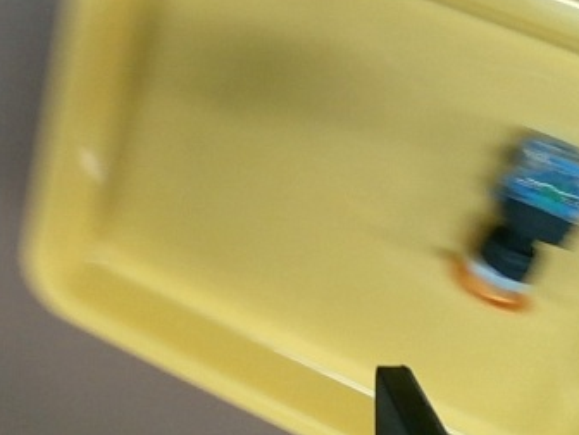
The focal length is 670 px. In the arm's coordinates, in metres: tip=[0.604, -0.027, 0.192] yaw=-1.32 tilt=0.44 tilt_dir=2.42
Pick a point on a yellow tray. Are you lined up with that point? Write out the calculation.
Yellow tray: pixel (236, 323)
Spot straight below the gripper: (334, 129)
Offset right in the image ≈ -0.051 m
Offset up in the image ≈ -0.127 m
Image right, in the arm's axes = (cos(yaw), sin(yaw)) = (cos(-1.32), sin(-1.32)) = (0.248, -0.969)
Image up, in the arm's axes = (-sin(yaw), cos(yaw)) = (0.969, 0.248)
Move = offset right · image right + offset up · image up = -0.051 · (0.248, -0.969) + (-0.127) · (0.969, 0.248) = (-0.136, 0.018) m
Target = tip + move = (0.604, -0.027) + (-0.136, 0.018) = (0.468, -0.009) m
Length of the move = √((-0.136)² + 0.018²) = 0.137 m
Lined up (within 0.02 m)? 0.137 ≥ 0.02, so no
